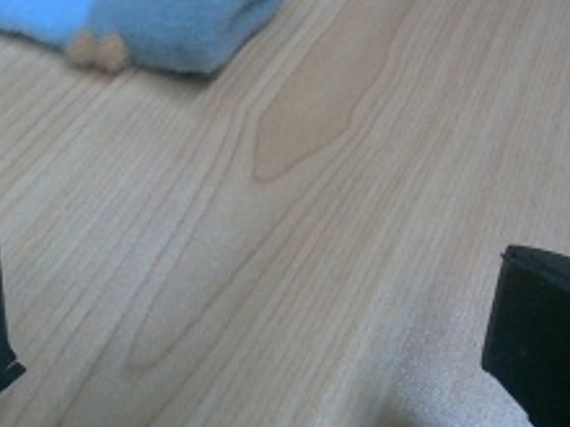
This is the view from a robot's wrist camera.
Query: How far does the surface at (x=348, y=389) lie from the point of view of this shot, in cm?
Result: 11.5 centimetres
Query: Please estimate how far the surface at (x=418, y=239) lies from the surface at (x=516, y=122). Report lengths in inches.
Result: 2.2 inches
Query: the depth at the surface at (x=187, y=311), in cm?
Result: 12.0 centimetres
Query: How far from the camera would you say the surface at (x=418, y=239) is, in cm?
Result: 14.1 centimetres
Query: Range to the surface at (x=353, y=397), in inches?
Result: 4.5 inches
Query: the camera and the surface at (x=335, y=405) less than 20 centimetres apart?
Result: yes
